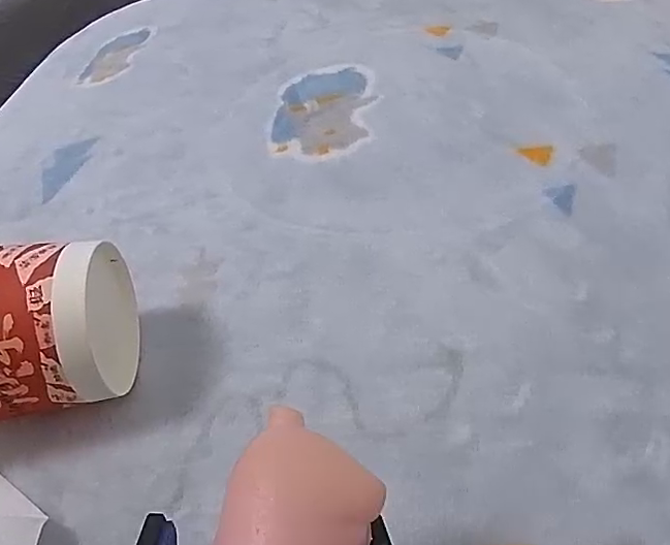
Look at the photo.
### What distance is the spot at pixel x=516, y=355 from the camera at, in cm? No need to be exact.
19

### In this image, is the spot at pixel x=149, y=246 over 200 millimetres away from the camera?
yes

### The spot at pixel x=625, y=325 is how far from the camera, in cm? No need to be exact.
19

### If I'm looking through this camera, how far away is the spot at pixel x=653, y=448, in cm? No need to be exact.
16

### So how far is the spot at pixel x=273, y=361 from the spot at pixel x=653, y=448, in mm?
124

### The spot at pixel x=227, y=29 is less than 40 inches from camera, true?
yes

